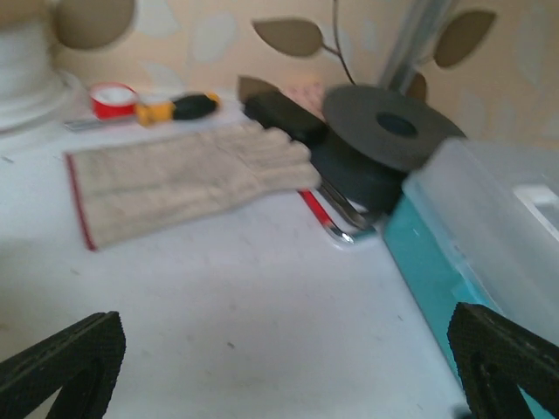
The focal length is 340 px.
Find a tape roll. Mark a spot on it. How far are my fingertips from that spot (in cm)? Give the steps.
Where the fingertips would meet: pixel (280, 325), depth ≈ 9.6 cm
Tape roll: pixel (113, 99), depth ≈ 39.6 cm
Ahead = object depth - fingertip depth = 39.6 - 9.6 = 30.0 cm
Right of the fingertips ≈ -19.3 cm
Down from the fingertips ≈ -16.0 cm
Straight-line distance = √(ahead² + right² + down²) = √(30.0² + (-19.3)² + (-16.0)²) = 39.1 cm
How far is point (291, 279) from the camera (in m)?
0.305
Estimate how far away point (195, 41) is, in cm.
45.4
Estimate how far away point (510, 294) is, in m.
0.229
